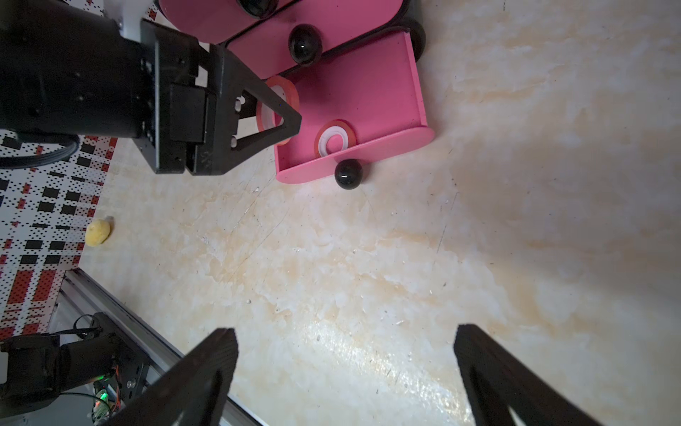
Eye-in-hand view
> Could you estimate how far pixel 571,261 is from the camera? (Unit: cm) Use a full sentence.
Judging by eye, pixel 571,261 is 18.8 centimetres from the camera.
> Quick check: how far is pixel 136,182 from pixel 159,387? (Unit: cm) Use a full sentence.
The distance of pixel 136,182 from pixel 159,387 is about 58.5 centimetres.
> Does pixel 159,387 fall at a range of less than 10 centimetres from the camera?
Yes.
